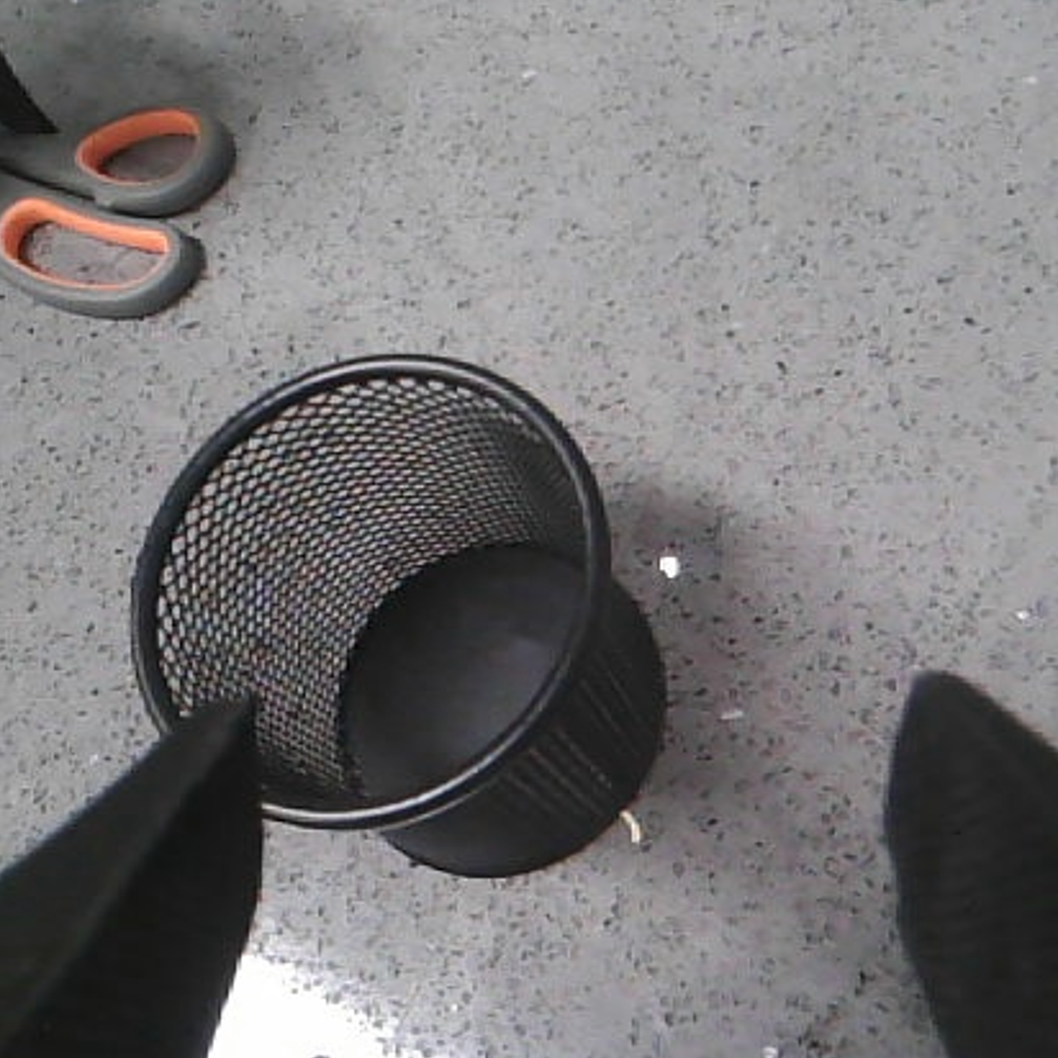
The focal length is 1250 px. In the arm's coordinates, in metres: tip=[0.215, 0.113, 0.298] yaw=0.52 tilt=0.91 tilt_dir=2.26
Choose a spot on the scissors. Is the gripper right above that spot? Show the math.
Scissors: pixel (37, 183)
Where the gripper would land: (772, 996)
Gap right in the image ≈ -0.210 m
Gap up in the image ≈ 0.254 m
Image right, in the arm's axes = (cos(yaw), sin(yaw)) = (cos(0.52), sin(0.52)) = (0.868, 0.497)
Image up, in the arm's axes = (-sin(yaw), cos(yaw)) = (-0.497, 0.868)
Move = gap right × image right + gap up × image up = -0.210 × (0.868, 0.497) + 0.254 × (-0.497, 0.868) = (-0.309, 0.116) m
Goal = tip + move = (0.215, 0.113) + (-0.309, 0.116) = (-0.094, 0.229) m
Distance to move = √((-0.309)² + 0.116²) = 0.330 m
Lined up (within 0.02 m)? 0.330 ≥ 0.02, so no
